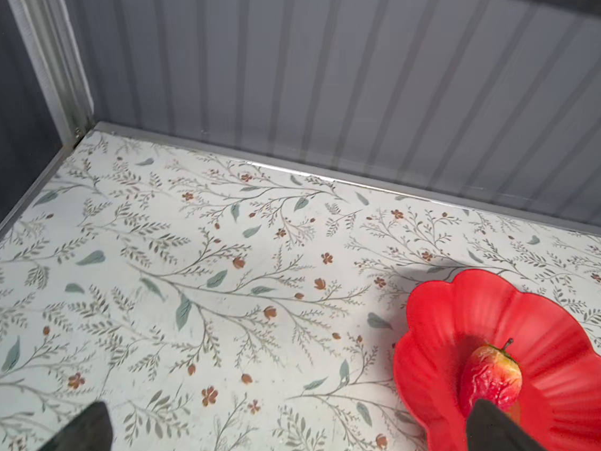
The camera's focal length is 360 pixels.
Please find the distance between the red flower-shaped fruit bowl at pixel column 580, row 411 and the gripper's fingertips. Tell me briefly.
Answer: It measures 0.444 m.
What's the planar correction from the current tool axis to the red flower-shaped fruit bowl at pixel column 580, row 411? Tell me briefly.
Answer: Go 0.312 m right and 0.255 m down.
